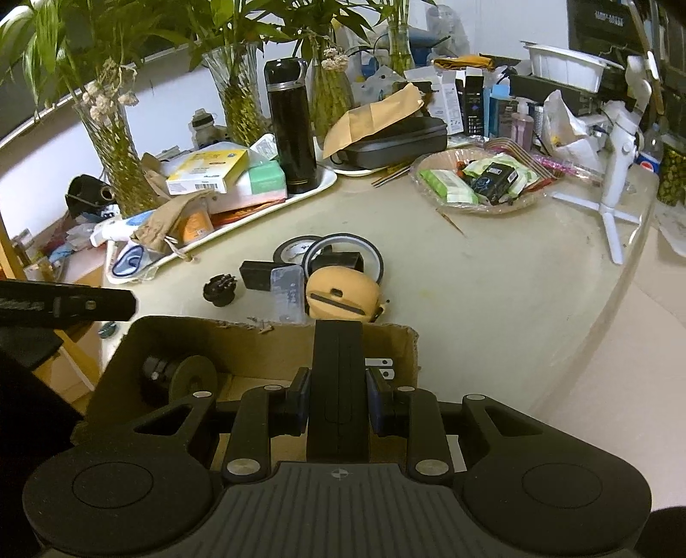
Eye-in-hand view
(1) How far is the black case located at (399,140) from me, looking through this camera?
Solution: Estimated at 20.3 in.
(2) Does pixel (81,245) lie farther from the camera than pixel (182,240)?
Solution: Yep.
(3) Estimate the camera's range to pixel (93,185).
Solution: Roughly 25.2 in.
(4) What's the length of the vector from the black case located at (399,140) to pixel (588,146)?
Solution: approx 15.7 in
(5) Could you work out the distance between pixel (182,240) and pixel (87,280)?
Solution: approx 18.5 in
